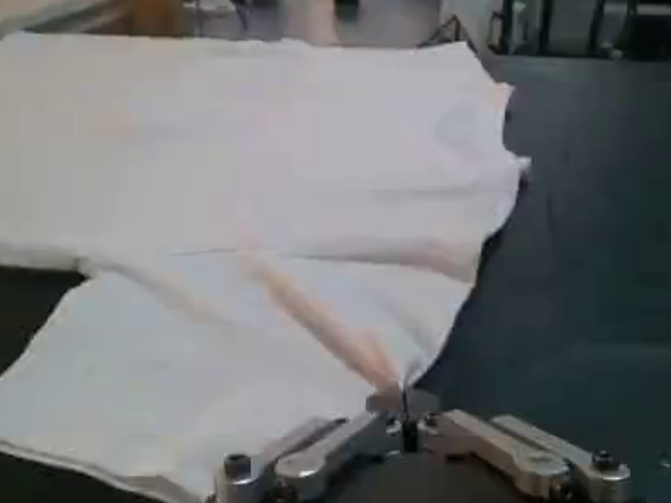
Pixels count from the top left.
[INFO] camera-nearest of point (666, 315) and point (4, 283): point (666, 315)
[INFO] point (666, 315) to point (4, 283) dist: 34.0 centimetres
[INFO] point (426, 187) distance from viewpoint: 35.5 centimetres
